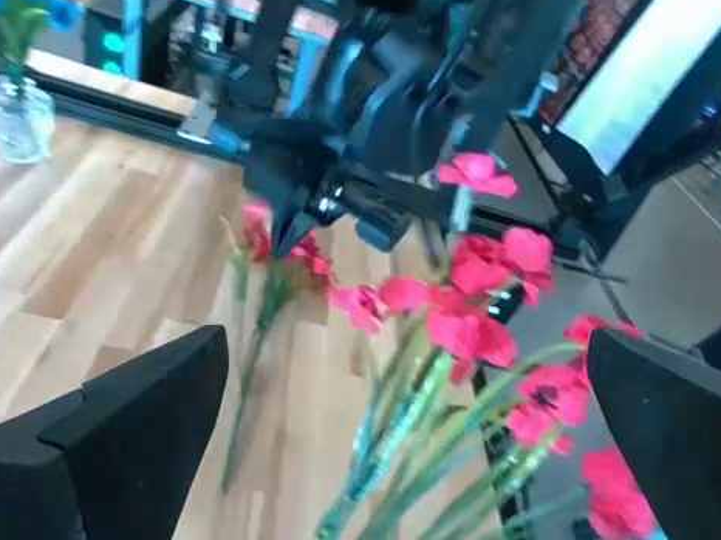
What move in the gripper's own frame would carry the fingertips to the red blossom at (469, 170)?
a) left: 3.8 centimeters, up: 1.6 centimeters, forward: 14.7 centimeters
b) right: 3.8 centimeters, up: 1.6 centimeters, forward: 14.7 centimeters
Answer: b
